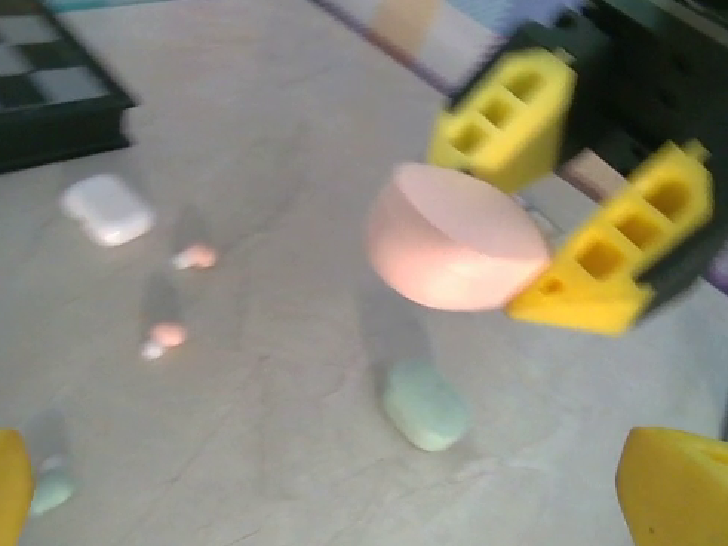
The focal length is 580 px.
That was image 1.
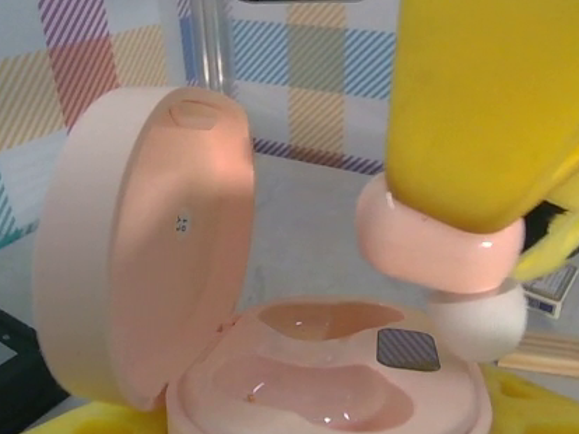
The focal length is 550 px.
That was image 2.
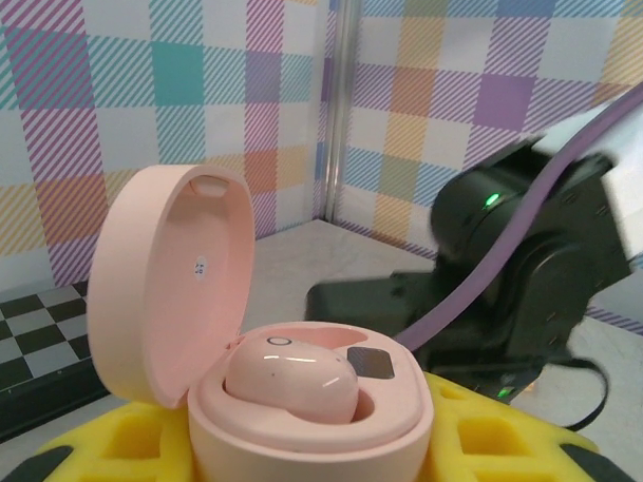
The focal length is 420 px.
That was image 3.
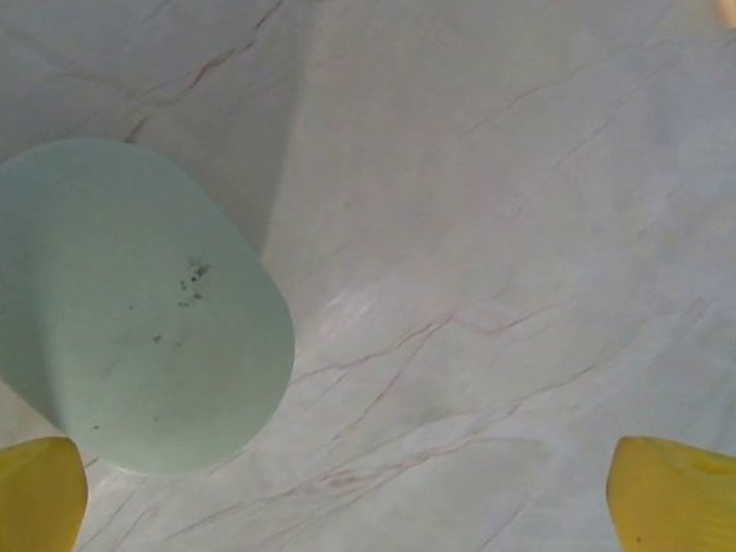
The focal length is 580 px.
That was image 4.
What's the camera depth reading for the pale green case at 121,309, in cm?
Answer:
about 9 cm
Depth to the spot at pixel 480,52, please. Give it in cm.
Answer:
about 14 cm
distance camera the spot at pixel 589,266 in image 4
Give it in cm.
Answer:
about 18 cm
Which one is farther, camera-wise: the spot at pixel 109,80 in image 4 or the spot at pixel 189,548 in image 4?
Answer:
the spot at pixel 189,548 in image 4
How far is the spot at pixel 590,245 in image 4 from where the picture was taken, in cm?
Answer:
about 18 cm
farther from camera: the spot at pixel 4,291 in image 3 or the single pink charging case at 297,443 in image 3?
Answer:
the spot at pixel 4,291 in image 3
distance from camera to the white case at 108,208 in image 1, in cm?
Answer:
about 38 cm
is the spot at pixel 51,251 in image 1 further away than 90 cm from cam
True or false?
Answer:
false
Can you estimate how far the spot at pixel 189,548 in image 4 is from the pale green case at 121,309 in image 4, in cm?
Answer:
about 7 cm
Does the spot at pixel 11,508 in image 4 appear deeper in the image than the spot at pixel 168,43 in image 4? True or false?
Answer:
false
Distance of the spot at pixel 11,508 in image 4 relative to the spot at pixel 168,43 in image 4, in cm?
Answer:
about 8 cm
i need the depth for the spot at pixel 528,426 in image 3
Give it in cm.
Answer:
about 6 cm
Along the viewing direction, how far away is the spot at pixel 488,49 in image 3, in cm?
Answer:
about 72 cm
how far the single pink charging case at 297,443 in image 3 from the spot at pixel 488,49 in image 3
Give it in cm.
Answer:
about 82 cm
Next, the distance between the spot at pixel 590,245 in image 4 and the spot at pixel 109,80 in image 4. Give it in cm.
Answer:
about 14 cm
